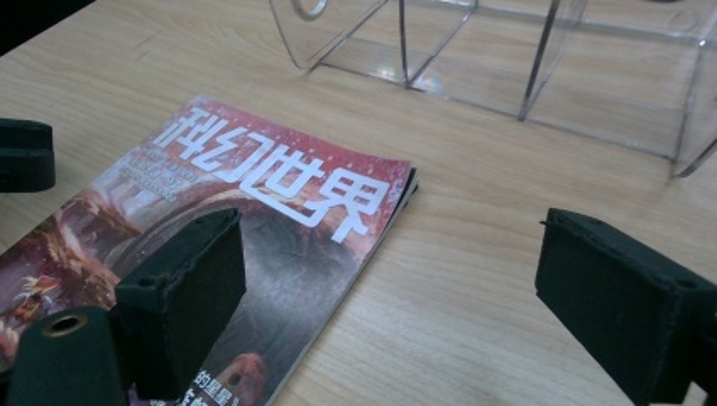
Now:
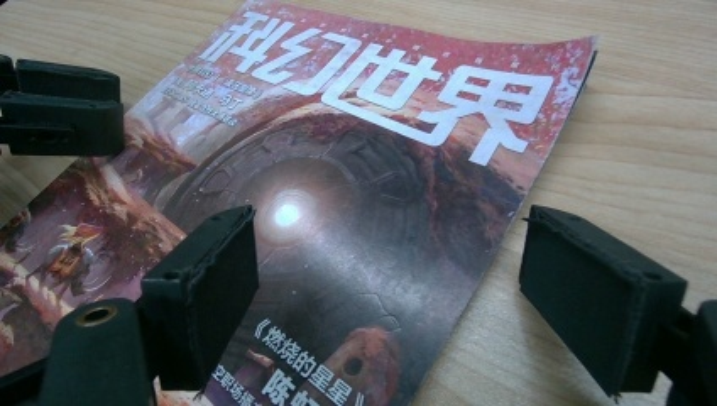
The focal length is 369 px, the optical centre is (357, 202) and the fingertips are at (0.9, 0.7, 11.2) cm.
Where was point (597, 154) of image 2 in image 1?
[415, 237]
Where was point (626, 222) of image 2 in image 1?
[422, 284]
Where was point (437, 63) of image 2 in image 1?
[322, 164]
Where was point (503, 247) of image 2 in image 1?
[346, 300]
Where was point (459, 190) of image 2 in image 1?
[320, 260]
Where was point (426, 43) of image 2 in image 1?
[319, 148]
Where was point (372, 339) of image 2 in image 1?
[249, 361]
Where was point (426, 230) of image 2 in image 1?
[296, 287]
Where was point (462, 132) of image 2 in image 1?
[330, 218]
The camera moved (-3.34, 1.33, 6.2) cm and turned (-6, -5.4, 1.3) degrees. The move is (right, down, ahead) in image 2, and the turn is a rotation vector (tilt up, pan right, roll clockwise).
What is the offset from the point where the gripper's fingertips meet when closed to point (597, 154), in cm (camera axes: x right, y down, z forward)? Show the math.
Match in image 1: (415, 237)
Lens distortion: small
Corrected for the turn = (415, 237) rotated by (6, 5.4, -1.3) degrees = (451, 197)
Shift in x = 451 - 597 = -146 px
Pixels from centre = 451 - 357 = 94 px
Depth = (focal length * move right - pixels from centre * move ahead) / shift = (369 * (-3.34) - 94 * 6.2) / (-146) = (-1232.46 - 582.8) / (-146) = -1815.26 / (-146) = 12.4 cm
Right of the camera = (x - centre x) * depth / focal length = (597 - 357) * 12.4 / 369 = 8.1 cm
Down from the camera = (y - centre y) * depth / focal length = (154 - 202) * 12.4 / 369 = -1.6 cm
Offset = (right, down, depth) - fingertips = (8.1, -1.6, 12.4) - (0.9, 0.7, 11.2) = (7.2, -2.3, 1.2) cm
Between the fingers? no
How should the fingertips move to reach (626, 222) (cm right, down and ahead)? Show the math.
Match in image 1: (422, 284)
Lens distortion: small
Corrected for the turn = (422, 284) rotated by (6, 5.4, -1.3) degrees = (459, 244)
Shift in x = 459 - 626 = -167 px
Pixels from centre = 459 - 357 = 102 px
Depth = (focal length * move right - pixels from centre * move ahead) / shift = (369 * (-3.34) - 102 * 6.2) / (-167) = (-1232.46 - 632.4) / (-167) = -1864.86 / (-167) = 11.2 cm
Right of the camera = (x - centre x) * depth / focal length = (626 - 357) * 11.2 / 369 = 8.2 cm
Down from the camera = (y - centre y) * depth / focal length = (222 - 202) * 11.2 / 369 = 0.6 cm
Offset = (right, down, depth) - fingertips = (8.2, 0.6, 11.2) - (0.9, 0.7, 11.2) = (7.3, -0.1, 0.0) cm
Between the fingers? no
